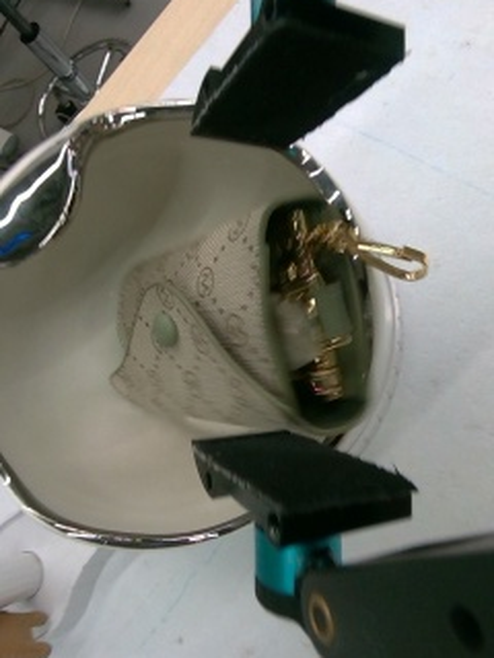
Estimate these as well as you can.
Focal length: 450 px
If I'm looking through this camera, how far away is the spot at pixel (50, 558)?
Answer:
roughly 20.3cm
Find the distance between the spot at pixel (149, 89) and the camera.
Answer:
roughly 30.0cm
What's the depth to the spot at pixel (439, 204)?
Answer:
roughly 19.5cm
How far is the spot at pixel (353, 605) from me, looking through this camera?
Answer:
roughly 6.2cm
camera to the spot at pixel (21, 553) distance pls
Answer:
roughly 20.5cm
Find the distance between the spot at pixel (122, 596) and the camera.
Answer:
roughly 20.0cm
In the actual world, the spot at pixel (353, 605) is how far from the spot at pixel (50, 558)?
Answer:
roughly 18.8cm
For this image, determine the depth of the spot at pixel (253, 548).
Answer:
roughly 18.4cm
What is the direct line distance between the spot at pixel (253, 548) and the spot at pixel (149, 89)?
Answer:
roughly 28.6cm
